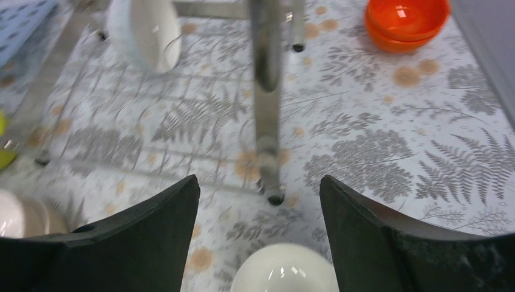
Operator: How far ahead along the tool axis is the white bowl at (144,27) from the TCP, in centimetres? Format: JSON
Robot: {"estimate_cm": 28.4}
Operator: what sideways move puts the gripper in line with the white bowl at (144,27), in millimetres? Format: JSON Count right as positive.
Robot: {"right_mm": -162}
